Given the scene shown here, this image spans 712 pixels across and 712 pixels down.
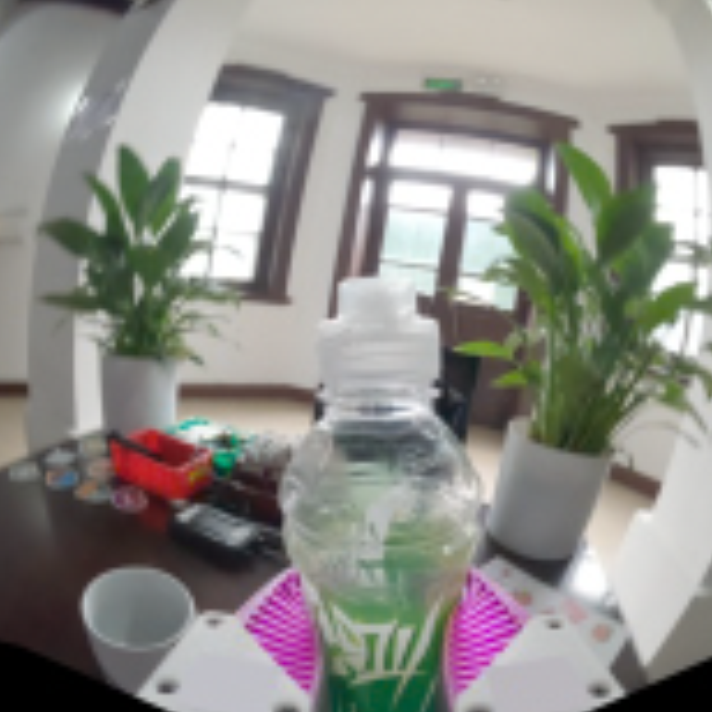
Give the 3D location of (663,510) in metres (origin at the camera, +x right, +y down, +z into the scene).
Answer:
(1.047, 0.504, 0.999)

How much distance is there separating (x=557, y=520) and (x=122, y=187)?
855 millimetres

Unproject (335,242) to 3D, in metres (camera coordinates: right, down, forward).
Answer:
(-0.187, -0.981, 3.397)

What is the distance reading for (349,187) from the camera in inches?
129.25

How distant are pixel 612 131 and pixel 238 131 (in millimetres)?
3247

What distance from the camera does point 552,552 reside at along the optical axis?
1.458 ft

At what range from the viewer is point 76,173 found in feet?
3.51

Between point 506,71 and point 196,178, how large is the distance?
2.86 m

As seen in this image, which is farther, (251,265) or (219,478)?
(251,265)

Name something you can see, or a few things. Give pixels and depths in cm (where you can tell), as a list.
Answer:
- clear plastic bottle [381, 529]
- small white cup [136, 621]: 22.1 cm

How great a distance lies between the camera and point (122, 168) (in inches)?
21.93

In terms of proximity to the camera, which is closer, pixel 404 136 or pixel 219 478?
pixel 219 478

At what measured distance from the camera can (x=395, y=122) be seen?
11.167 ft

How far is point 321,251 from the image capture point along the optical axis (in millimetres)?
3430

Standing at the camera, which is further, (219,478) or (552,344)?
(219,478)

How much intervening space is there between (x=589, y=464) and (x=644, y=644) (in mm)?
997

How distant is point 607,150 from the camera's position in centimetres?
258.0

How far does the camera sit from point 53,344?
1169 millimetres
